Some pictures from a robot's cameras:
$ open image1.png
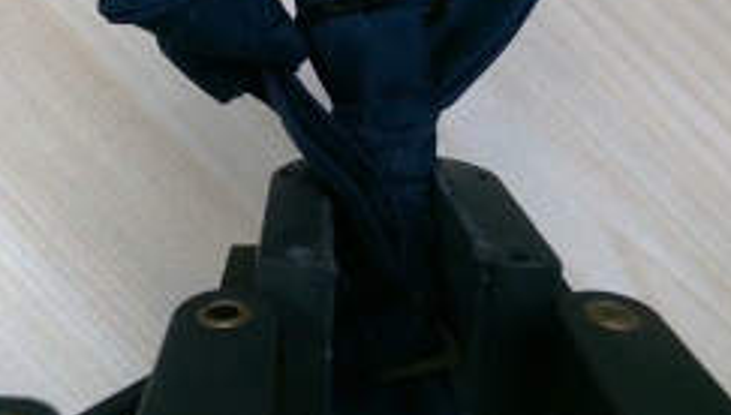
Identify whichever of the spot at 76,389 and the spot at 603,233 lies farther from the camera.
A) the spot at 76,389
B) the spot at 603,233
B
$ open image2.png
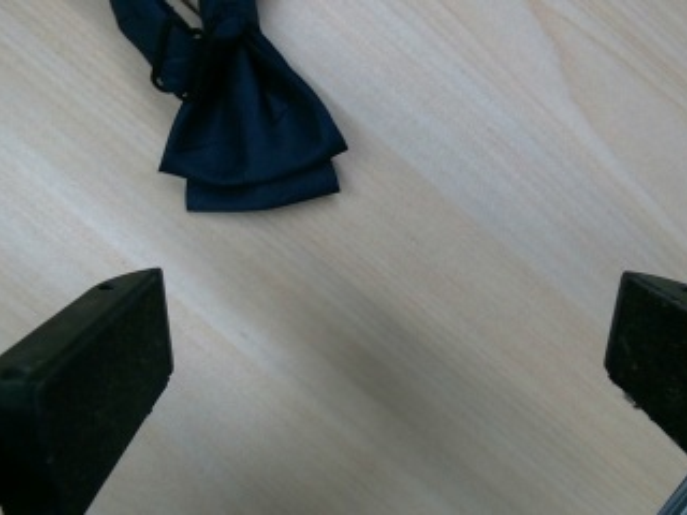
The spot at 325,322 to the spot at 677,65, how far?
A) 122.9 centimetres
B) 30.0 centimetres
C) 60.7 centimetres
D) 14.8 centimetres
D
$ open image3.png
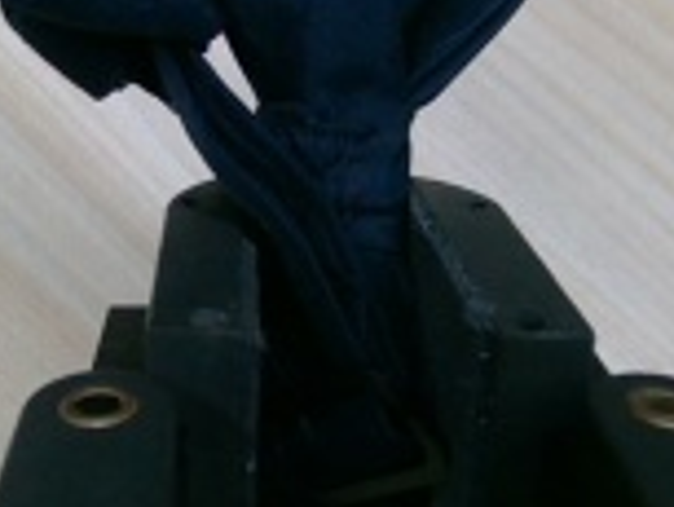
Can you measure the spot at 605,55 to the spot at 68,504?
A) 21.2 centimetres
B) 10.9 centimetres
A
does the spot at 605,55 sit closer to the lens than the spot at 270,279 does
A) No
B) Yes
A
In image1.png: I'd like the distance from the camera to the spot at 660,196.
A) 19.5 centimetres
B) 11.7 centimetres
A
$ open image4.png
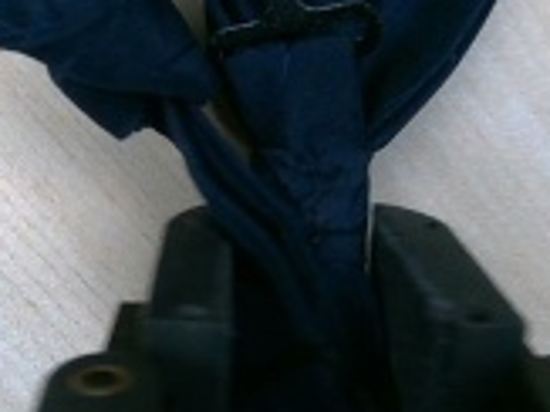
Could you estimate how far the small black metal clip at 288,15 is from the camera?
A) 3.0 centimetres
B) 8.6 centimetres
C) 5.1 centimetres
B
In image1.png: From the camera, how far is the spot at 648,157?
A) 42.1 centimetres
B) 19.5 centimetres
B
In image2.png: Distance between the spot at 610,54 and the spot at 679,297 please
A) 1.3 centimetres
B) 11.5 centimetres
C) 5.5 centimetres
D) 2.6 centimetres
B
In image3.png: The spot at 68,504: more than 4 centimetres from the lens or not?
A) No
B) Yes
B
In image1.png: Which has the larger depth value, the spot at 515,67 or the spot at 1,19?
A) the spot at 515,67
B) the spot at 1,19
A
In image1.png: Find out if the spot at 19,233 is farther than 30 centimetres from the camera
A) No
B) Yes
A
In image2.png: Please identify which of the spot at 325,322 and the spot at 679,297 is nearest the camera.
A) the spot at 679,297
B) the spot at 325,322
A
